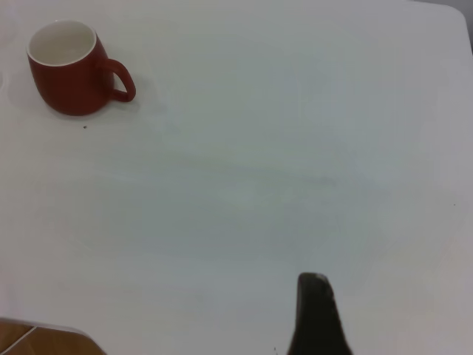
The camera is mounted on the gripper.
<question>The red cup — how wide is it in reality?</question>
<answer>~0.089 m</answer>
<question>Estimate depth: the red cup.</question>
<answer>~0.508 m</answer>
